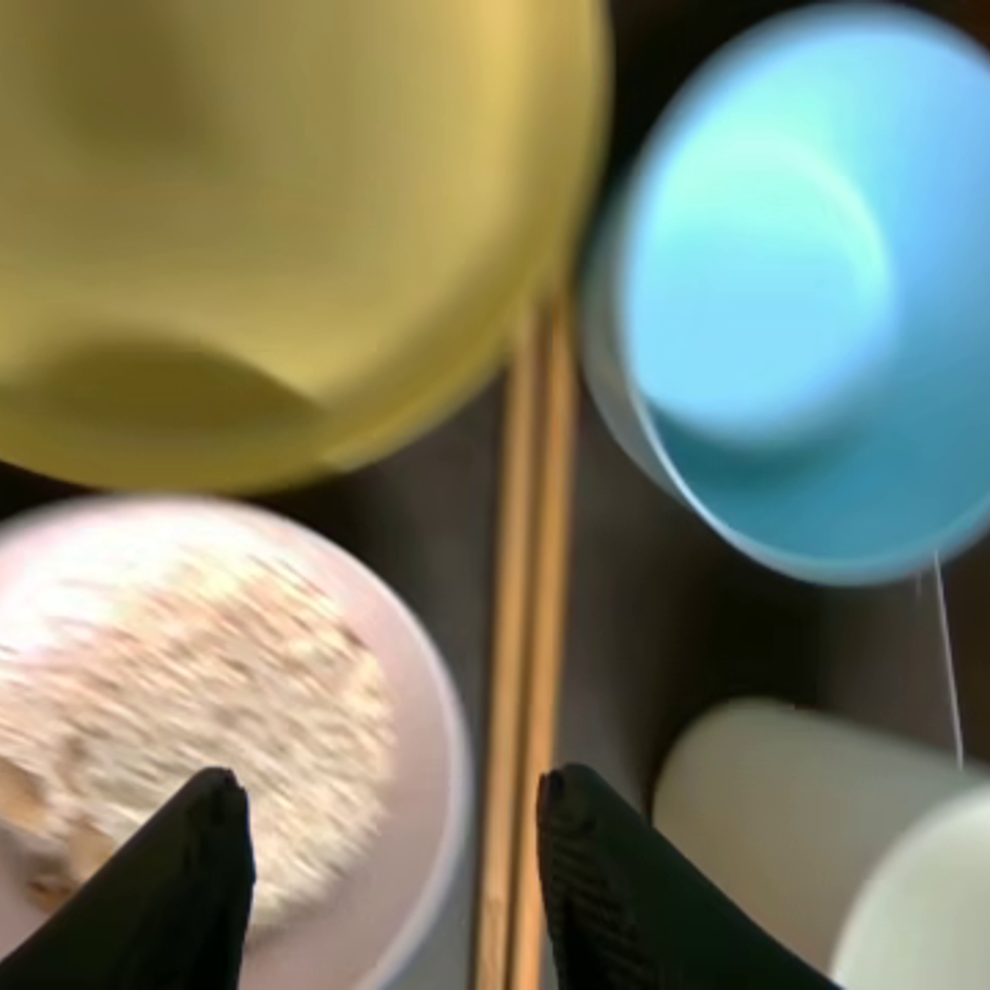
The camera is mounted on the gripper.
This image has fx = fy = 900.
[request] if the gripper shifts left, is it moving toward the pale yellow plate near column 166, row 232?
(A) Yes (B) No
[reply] A
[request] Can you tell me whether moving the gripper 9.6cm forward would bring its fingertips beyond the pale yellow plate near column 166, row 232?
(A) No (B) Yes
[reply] A
